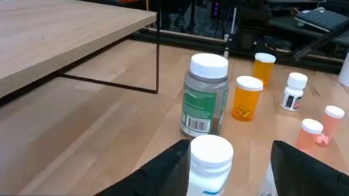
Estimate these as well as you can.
how far is the white bottle seen at (208,178) off the gripper line vertically in the hand cam
Use mm. 75 mm down
what's the side-to-side gap from the fingers to the white bottle seen at (208,178)
Use mm. 12 mm to the left
how much further forward from the gripper tips to the white bottle seen at (208,178)
Use mm. About 85 mm
